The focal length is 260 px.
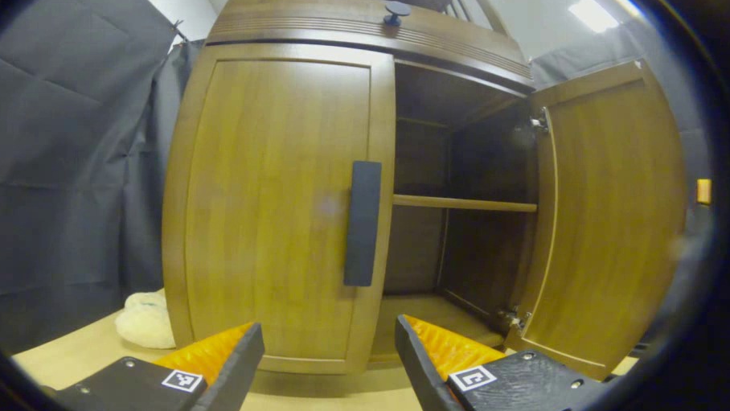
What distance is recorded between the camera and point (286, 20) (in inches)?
9.73

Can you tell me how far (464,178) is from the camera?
0.578 m

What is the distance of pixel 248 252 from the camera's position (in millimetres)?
242

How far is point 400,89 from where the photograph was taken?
1.247ft

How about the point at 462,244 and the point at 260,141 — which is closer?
the point at 260,141

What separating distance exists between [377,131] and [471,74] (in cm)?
19.3

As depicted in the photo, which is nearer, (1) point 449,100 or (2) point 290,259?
(2) point 290,259

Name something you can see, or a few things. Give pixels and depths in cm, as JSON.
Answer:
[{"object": "round knob", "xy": [397, 10], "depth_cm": 24.7}]

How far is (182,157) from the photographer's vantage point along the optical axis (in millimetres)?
221

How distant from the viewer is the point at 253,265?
243 mm

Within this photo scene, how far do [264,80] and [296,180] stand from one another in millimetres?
137

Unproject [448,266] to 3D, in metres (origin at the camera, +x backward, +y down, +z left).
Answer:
(-0.618, 0.176, -0.216)

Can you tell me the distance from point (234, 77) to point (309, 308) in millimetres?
310

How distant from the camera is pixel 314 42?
0.255m

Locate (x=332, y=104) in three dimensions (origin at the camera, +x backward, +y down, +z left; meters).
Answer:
(-0.259, -0.126, 0.032)

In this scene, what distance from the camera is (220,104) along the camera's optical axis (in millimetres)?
231

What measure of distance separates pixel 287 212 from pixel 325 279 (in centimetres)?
9.0
